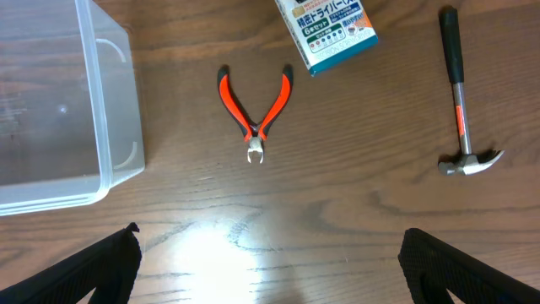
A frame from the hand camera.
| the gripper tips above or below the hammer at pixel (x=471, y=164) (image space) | below |
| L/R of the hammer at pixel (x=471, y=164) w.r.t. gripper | right |
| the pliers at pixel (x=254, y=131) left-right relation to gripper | left |
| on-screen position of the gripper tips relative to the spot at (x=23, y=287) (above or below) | above |
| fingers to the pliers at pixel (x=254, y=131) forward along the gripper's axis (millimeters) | 217 |
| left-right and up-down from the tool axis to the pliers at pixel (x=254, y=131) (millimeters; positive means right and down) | (-16, 37) |
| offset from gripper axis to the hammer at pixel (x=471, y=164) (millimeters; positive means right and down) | (223, 66) |
